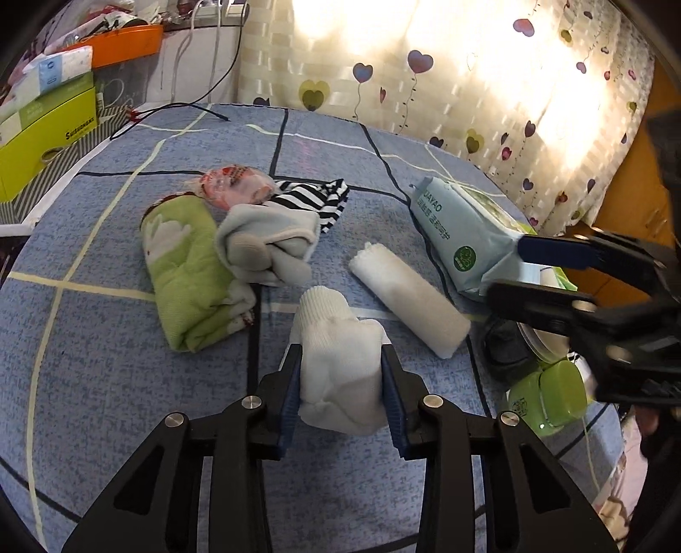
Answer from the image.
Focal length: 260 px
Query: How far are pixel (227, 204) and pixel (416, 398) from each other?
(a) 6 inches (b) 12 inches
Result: (a)
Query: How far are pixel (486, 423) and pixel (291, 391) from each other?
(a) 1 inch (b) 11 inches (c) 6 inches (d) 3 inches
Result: (d)
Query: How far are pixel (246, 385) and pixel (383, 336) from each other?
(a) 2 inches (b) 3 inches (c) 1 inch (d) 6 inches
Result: (b)
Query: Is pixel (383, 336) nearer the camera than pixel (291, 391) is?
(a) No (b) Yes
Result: (a)
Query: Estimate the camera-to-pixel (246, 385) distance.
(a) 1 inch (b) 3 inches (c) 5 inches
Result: (c)
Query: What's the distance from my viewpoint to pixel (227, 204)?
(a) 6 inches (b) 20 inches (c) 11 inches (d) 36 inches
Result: (a)
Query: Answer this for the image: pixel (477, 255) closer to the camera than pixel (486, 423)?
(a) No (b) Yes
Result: (a)
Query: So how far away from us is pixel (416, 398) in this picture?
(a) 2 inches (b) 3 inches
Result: (b)
